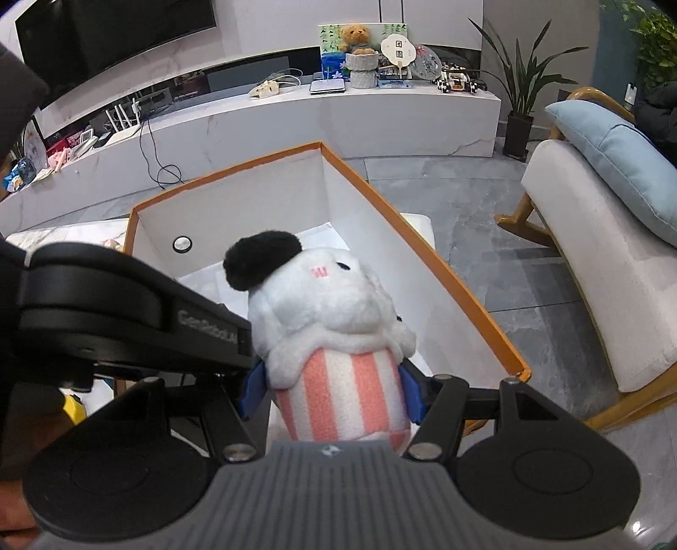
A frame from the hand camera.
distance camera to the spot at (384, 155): 1289 millimeters
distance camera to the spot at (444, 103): 1097 millimeters
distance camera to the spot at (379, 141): 1240 millimeters
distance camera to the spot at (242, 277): 125 millimeters
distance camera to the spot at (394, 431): 100 millimeters
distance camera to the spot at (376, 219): 264 millimeters
